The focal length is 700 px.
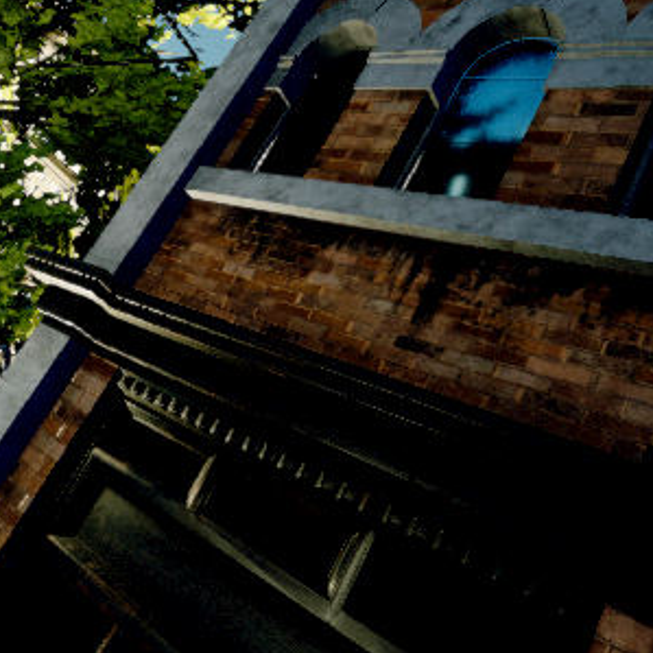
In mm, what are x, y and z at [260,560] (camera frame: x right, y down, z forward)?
(-259, 847, 2671)

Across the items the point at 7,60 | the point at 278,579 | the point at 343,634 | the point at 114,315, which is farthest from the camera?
the point at 7,60

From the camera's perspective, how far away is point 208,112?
12.6 feet

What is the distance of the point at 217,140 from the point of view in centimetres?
381

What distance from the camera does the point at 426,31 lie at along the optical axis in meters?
3.59

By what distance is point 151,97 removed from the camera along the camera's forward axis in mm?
5796

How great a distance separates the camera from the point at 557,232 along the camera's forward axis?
259cm

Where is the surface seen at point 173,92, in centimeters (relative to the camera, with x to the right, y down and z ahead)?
(-133, -204, 579)

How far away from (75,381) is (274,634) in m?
1.56

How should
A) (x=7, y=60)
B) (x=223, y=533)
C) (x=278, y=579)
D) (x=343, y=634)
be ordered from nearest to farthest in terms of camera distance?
(x=343, y=634), (x=278, y=579), (x=223, y=533), (x=7, y=60)

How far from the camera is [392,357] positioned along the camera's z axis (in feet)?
8.92

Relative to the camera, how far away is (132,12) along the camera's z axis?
482cm

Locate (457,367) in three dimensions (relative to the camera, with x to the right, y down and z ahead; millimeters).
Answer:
(440, 131, 2586)

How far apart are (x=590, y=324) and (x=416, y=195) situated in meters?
0.87

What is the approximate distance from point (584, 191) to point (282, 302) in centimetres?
126

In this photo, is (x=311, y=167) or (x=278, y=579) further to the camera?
(x=311, y=167)

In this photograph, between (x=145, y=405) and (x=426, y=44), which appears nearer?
(x=145, y=405)

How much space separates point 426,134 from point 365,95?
401 mm

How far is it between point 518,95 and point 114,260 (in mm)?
2138

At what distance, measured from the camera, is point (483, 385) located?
99.0 inches

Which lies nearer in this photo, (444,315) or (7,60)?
(444,315)

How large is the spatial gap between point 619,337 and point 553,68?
1325 mm

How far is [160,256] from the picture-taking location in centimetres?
363
